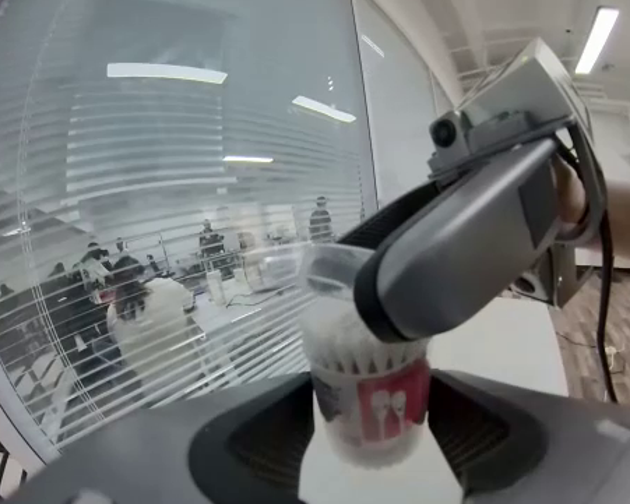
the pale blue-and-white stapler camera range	not in frame
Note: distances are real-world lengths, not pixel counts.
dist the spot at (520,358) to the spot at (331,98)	900 mm
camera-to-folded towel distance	folded towel not visible
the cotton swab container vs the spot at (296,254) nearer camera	the cotton swab container
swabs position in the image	(370,360)
